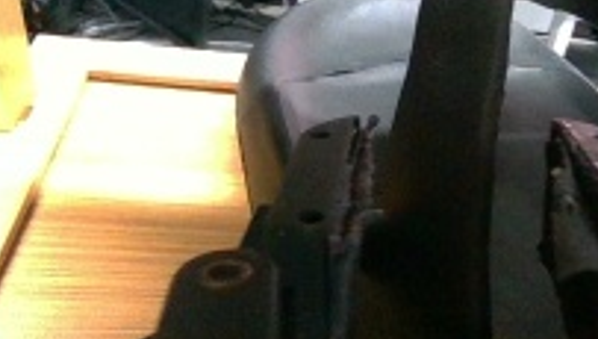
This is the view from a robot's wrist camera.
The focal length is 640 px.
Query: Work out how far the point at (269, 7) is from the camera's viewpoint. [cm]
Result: 206.1 cm.
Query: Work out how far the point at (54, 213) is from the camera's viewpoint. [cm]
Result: 16.5 cm.
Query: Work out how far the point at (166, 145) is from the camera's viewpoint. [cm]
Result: 19.1 cm.
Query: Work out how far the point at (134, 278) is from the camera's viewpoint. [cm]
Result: 15.1 cm.
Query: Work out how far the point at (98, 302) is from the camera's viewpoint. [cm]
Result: 14.5 cm.
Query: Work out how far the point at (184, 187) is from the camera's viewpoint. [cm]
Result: 17.7 cm.
